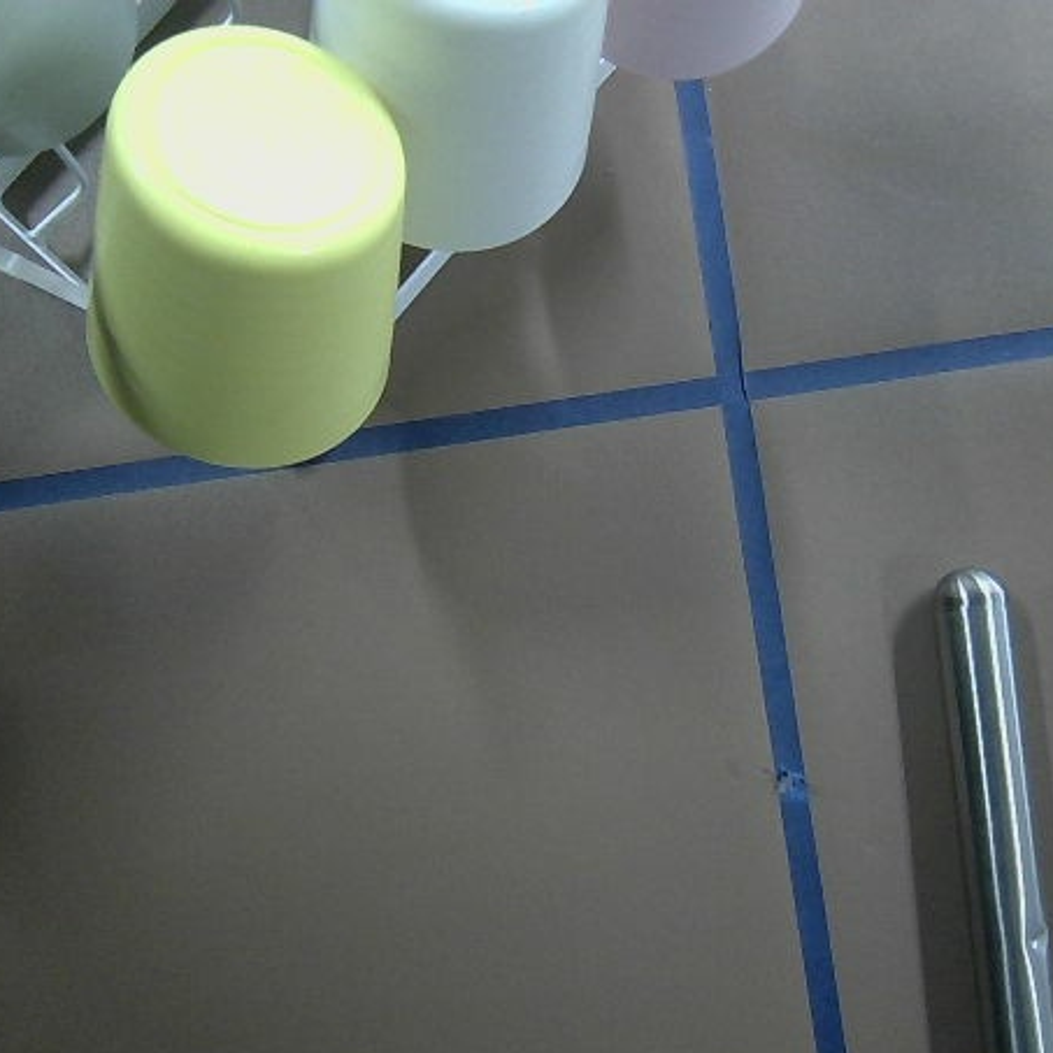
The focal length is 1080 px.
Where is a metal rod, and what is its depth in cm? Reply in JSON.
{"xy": [1021, 1033], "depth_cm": 34.3}
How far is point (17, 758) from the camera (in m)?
0.36
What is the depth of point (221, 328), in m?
0.22
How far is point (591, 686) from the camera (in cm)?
36.1
